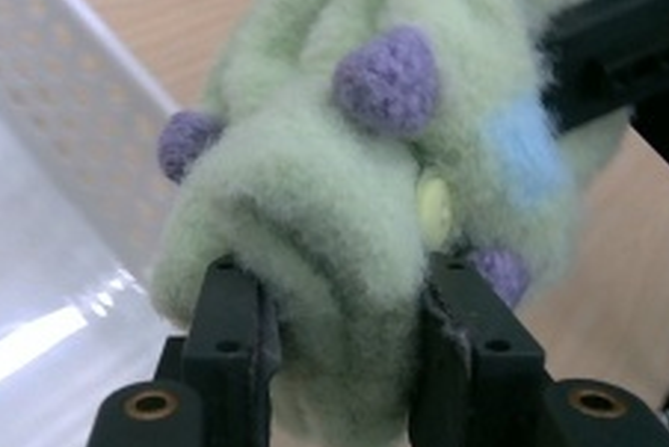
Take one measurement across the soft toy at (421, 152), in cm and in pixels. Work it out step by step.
Real span ≈ 7.2 cm
Endpoints: (238, 29), (572, 254)
Span in pixels = √((572 - 238)² + (254 - 29)²) = 403 px
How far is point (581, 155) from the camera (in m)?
0.142
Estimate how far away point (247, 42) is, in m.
0.113
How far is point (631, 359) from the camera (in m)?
0.371
